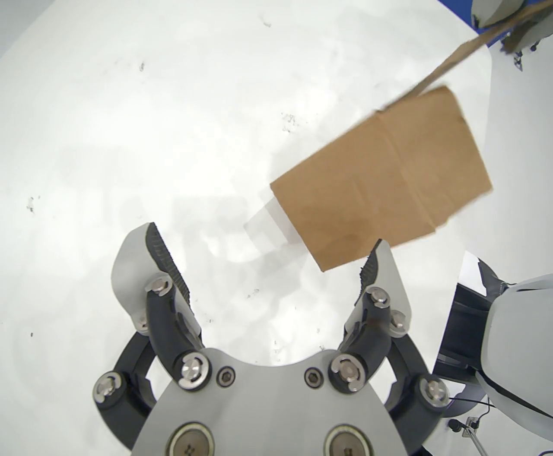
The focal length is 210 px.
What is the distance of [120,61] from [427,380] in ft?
1.115

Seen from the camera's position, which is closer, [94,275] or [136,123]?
[94,275]

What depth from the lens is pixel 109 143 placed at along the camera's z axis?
19.1 centimetres

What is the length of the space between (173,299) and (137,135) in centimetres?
19.4

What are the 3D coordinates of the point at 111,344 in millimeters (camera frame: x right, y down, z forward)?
(-137, 97, 171)

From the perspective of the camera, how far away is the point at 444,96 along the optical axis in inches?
4.14

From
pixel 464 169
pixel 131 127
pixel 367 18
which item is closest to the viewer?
pixel 464 169

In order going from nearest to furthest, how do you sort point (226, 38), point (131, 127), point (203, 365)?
point (203, 365), point (131, 127), point (226, 38)

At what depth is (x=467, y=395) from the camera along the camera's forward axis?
23.71 inches

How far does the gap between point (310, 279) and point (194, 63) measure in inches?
10.43

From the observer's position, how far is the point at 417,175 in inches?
4.47

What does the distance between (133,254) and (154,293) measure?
18 mm

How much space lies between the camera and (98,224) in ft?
0.594

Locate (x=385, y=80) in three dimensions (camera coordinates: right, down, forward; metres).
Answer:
(0.158, -0.209, 0.268)

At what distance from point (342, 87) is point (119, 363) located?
1.077ft

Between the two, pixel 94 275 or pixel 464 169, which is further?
pixel 94 275

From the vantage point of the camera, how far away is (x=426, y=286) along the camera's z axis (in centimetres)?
24.2

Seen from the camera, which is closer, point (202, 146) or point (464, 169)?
point (464, 169)

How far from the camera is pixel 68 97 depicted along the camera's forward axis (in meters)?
0.187

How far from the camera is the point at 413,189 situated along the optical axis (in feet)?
0.377

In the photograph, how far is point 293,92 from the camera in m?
0.237

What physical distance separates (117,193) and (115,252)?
0.055 metres

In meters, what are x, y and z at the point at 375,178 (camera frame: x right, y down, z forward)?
(0.061, -0.032, 0.118)
